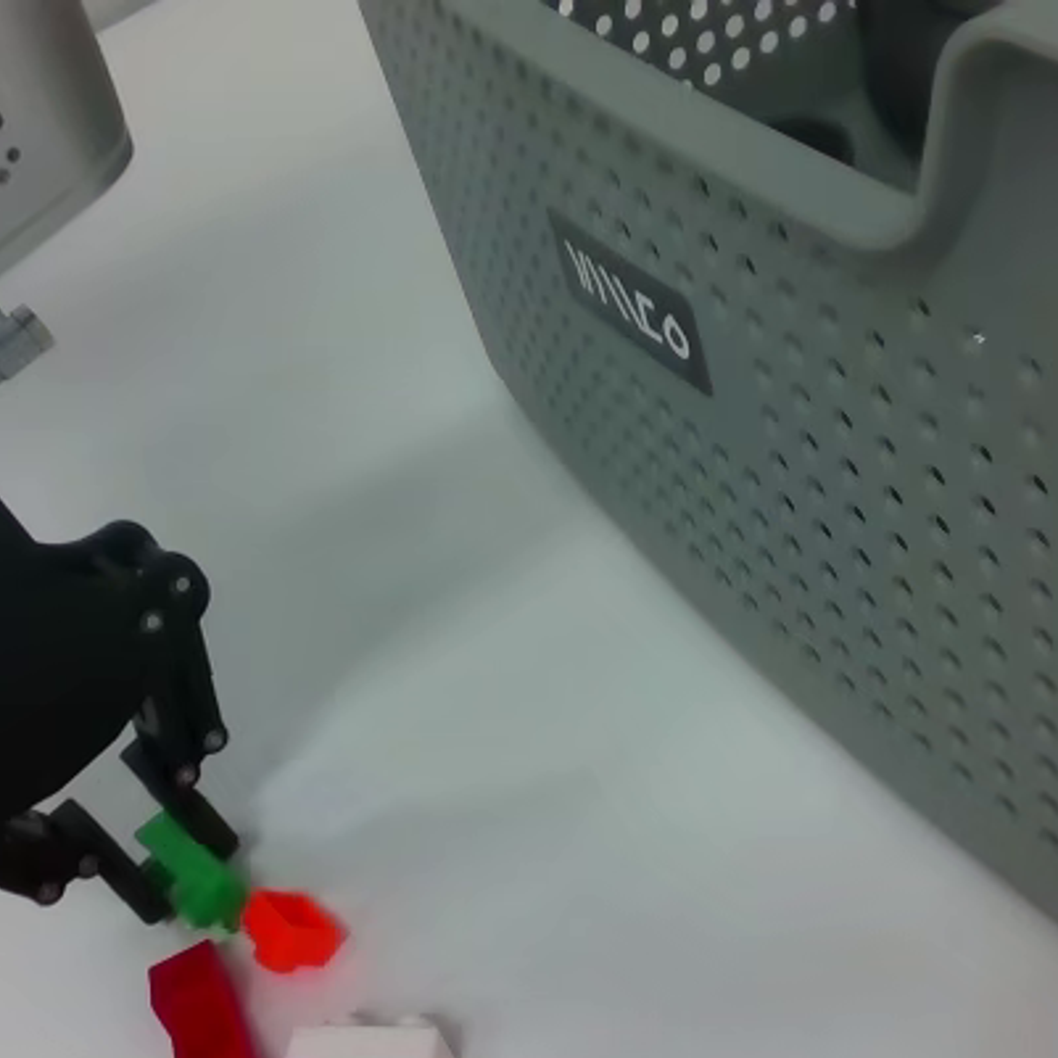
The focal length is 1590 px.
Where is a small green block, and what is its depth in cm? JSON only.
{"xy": [212, 895], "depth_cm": 35.4}
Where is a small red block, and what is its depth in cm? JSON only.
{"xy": [294, 930], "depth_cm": 33.8}
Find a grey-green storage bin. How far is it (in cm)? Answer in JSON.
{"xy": [943, 463], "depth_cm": 23.0}
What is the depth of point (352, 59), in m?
0.649
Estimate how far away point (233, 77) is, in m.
0.674
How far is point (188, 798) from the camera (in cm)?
35.4
